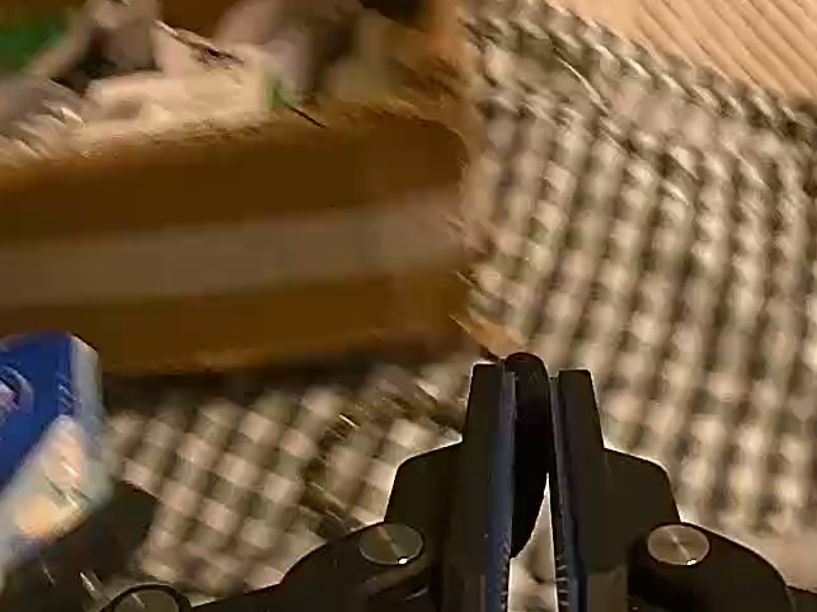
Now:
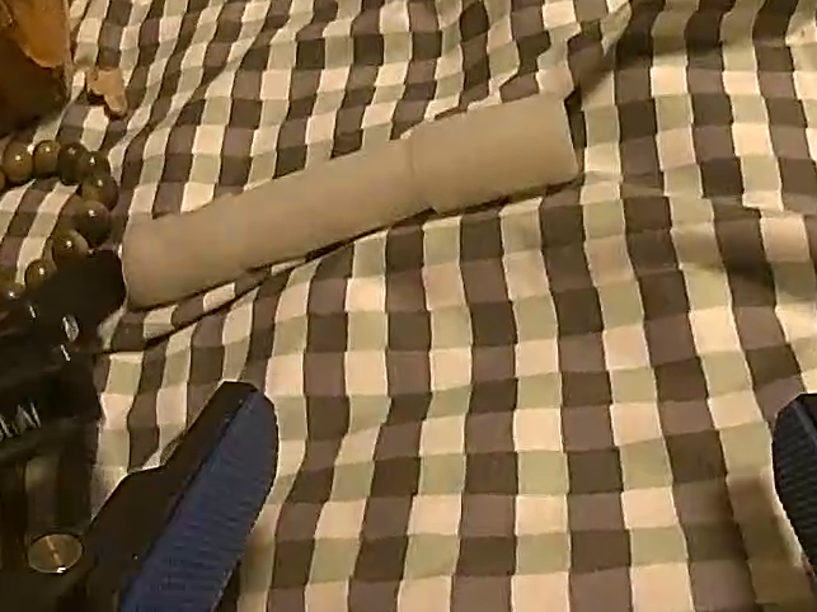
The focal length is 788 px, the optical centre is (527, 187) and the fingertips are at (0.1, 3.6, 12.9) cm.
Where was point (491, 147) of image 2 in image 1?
out of view
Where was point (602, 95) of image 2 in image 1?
out of view
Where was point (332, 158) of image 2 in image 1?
[707, 509]
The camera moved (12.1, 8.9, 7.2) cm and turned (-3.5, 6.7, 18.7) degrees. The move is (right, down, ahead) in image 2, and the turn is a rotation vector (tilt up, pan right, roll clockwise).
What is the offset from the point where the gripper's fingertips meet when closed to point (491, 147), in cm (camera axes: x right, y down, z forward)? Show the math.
Match in image 1: out of view, so can't triangulate
Depth by eye ≈ 18.7 cm
Right of the camera = (x − centre x) × depth / focal length = (491 − 527) × 18.7 / 788 = -0.9 cm
Down from the camera = (y − centre y) × depth / focal length = (147 − 187) × 18.7 / 788 = -0.9 cm
From the fingertips = (right, down, depth) − fingertips = (-0.9, -0.9, 18.7) − (0.1, 3.6, 12.9) = (-1.0, -4.5, 5.8) cm
Between the fingers? no
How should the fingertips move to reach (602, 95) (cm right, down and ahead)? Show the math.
Match in image 1: out of view, so can't triangulate
Depth by eye ≈ 20.0 cm
Right of the camera = (x − centre x) × depth / focal length = (602 − 527) × 20.0 / 788 = 1.9 cm
Down from the camera = (y − centre y) × depth / focal length = (95 − 187) × 20.0 / 788 = -2.3 cm
From the fingertips = (right, down, depth) − fingertips = (1.9, -2.3, 20.0) − (0.1, 3.6, 12.9) = (1.8, -5.9, 7.1) cm
Between the fingers? no
